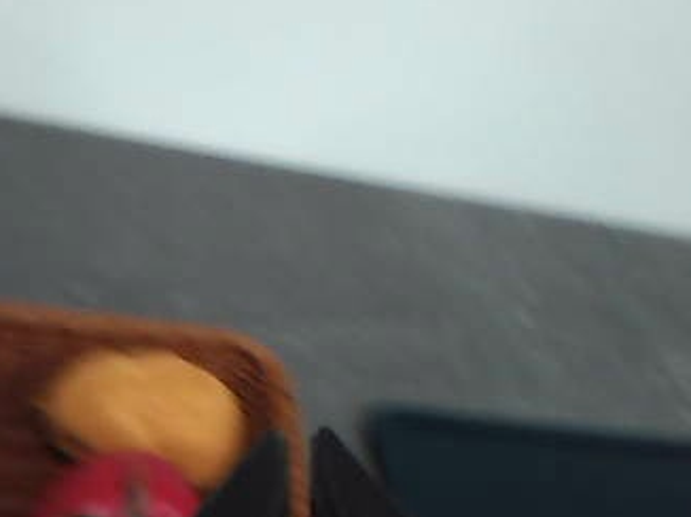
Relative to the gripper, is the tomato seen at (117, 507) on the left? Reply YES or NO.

YES

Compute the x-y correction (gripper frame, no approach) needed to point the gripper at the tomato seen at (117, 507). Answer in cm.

In the tool frame, pointing the fingers straight at the tomato seen at (117, 507) calls for a shift of 7.3 centimeters left and 16.8 centimeters down.

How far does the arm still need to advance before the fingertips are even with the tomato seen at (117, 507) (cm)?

The forward offset of the tomato seen at (117, 507) from the gripper's fingertips along the tool axis is 21.5 centimeters.

